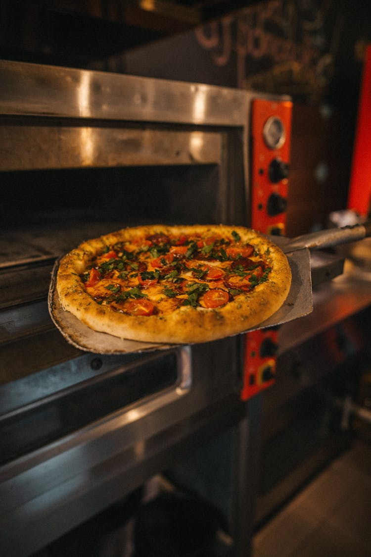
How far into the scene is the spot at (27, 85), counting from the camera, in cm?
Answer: 62.3 cm
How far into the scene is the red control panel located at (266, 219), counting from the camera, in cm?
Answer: 94.0 cm
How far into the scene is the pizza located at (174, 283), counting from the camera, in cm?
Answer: 74.7 cm
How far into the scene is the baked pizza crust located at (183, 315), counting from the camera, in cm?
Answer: 63.0 cm
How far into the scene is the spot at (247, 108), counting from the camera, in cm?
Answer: 85.9 cm
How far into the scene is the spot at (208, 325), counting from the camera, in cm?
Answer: 62.5 cm
